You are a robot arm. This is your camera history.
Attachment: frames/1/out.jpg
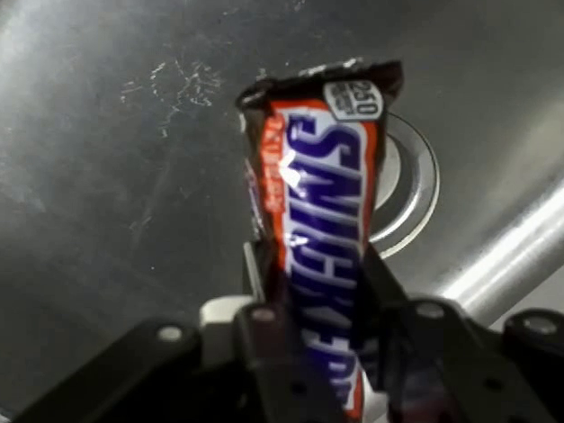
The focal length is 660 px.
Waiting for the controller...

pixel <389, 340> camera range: 13.2 cm
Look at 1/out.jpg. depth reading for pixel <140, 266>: 44.9 cm
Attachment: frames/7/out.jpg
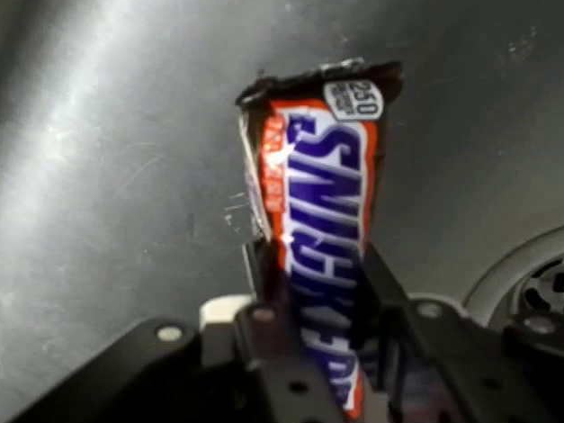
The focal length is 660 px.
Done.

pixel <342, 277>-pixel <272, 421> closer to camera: pixel <272, 421>
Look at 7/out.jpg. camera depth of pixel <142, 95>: 23.8 cm
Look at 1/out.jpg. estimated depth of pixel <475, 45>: 40.5 cm
